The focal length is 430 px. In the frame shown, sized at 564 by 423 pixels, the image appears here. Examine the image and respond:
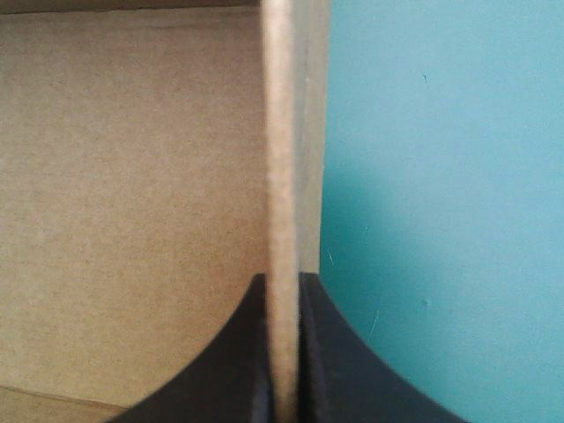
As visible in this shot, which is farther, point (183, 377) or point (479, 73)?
point (479, 73)

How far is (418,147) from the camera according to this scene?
0.335 metres

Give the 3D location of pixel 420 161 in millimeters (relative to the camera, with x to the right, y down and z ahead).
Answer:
(106, -22, 333)

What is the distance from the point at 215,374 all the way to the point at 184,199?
11.7 cm

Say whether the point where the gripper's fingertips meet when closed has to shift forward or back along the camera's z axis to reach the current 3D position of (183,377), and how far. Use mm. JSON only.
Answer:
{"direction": "back", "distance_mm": 51}

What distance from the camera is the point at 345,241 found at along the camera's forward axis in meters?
0.339

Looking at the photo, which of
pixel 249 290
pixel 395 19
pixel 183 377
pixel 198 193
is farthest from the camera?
pixel 395 19

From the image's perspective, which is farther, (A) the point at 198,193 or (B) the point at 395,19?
(B) the point at 395,19

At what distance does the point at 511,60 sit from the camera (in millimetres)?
326

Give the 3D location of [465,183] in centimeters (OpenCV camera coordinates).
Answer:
(13.6, -0.5, 32.2)

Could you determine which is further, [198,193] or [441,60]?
[441,60]

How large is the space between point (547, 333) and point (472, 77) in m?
0.189

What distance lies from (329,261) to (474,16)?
0.718 ft

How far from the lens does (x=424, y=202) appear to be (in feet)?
1.076

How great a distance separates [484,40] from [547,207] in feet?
0.432

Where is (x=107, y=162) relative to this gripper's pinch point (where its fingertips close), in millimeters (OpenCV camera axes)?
(-75, -44, 63)

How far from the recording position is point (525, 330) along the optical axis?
0.984 ft

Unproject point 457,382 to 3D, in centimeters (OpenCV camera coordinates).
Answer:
(12.3, 13.3, 30.6)

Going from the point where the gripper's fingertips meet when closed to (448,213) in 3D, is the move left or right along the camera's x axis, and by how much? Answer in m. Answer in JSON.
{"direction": "right", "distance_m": 0.122}

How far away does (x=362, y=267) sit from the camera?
33.3 cm

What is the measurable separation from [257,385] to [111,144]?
14.3cm

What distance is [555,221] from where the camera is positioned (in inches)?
11.96

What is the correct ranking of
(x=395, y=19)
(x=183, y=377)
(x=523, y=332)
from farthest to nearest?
(x=395, y=19) → (x=523, y=332) → (x=183, y=377)

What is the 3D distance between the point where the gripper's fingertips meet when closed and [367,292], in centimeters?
22.1

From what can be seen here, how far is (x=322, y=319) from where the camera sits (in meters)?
0.093

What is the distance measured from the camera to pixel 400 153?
337 millimetres
